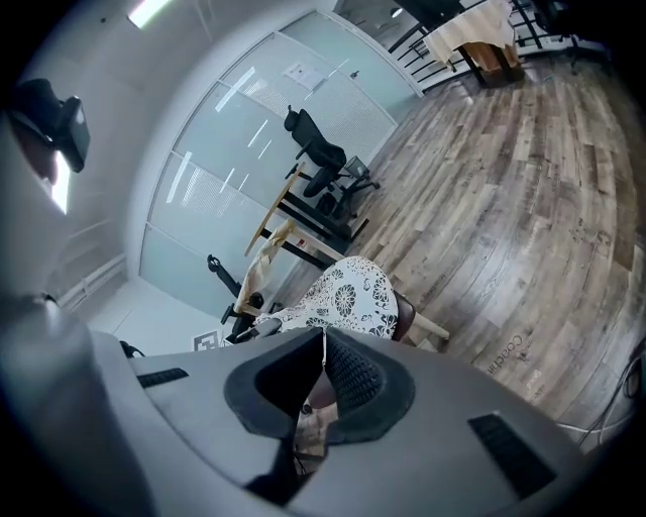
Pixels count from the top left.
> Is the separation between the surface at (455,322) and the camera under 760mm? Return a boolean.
True
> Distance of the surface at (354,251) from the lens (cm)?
129.3cm.
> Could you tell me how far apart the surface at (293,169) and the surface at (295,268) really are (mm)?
1397mm.
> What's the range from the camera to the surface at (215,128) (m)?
1.352m.
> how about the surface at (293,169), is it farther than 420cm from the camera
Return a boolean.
False
